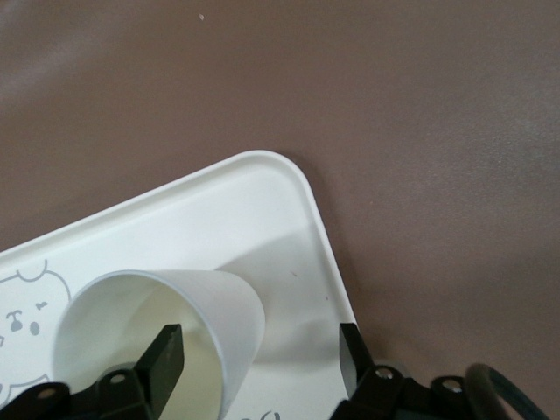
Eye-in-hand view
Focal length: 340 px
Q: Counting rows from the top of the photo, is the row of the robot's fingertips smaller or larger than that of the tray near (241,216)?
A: Larger
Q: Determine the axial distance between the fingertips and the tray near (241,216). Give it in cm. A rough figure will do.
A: 5 centimetres
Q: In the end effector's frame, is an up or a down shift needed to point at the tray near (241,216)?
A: Up
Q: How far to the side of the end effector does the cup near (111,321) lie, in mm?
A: 69 millimetres left
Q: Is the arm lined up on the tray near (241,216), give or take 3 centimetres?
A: No
